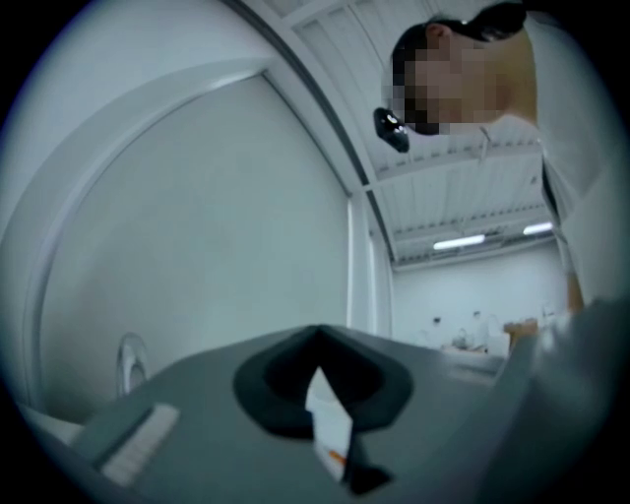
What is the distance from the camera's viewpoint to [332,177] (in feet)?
4.389

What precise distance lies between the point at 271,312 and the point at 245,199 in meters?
0.422

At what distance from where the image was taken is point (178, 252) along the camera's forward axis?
0.289 metres

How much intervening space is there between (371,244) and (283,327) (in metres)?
2.087

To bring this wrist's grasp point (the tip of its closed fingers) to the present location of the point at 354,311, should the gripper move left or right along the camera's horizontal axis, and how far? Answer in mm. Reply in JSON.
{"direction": "right", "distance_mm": 316}

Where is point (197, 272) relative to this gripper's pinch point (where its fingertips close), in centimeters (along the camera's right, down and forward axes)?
(-31.1, 0.0, 21.3)

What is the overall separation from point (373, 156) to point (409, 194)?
854 millimetres

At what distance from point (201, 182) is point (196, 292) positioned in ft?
1.033

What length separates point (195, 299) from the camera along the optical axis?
0.305 meters

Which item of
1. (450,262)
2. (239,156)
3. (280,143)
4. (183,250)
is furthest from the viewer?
(450,262)

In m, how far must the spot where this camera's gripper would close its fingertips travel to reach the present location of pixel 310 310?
0.650

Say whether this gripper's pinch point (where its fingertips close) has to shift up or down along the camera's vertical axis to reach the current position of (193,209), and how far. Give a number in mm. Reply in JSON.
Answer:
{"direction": "up", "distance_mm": 170}

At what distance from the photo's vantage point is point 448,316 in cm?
274.8

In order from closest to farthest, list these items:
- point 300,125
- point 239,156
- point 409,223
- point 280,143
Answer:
point 239,156, point 280,143, point 300,125, point 409,223

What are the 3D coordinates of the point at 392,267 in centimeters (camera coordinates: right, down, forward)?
(203.3, 41.2, 364.7)

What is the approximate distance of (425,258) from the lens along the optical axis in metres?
3.393

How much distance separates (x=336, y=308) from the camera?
0.953m

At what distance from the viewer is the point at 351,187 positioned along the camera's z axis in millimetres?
1610

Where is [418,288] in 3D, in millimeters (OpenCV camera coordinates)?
(2717, 978, 3375)

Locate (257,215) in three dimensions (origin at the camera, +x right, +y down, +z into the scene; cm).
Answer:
(-21.7, -13.8, 53.0)

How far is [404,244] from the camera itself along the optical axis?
10.133ft

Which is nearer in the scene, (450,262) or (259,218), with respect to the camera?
(259,218)

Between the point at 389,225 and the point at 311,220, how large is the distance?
1961 millimetres

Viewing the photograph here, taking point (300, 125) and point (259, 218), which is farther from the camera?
point (300, 125)

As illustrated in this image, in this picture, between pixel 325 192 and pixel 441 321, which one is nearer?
pixel 325 192

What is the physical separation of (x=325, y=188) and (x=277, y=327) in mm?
1043

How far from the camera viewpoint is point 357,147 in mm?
1258
